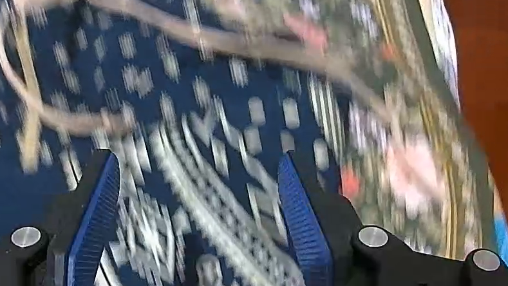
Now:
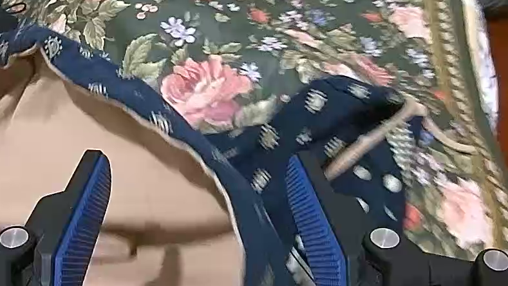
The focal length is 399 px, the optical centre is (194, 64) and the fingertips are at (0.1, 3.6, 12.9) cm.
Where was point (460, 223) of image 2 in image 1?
[408, 185]
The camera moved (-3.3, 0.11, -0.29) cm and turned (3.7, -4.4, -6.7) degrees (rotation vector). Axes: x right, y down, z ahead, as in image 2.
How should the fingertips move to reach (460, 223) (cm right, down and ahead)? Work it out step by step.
Match in image 1: (408, 185)
Lens distortion: too large to triangulate
Estimated depth ≈ 20.0 cm
Right of the camera ≈ 17.2 cm
Down from the camera ≈ 10.3 cm
From the fingertips = (right, down, depth) - fingertips = (17.2, 10.3, 20.0) - (0.1, 3.6, 12.9) = (17.1, 6.7, 7.1) cm
Between the fingers? no
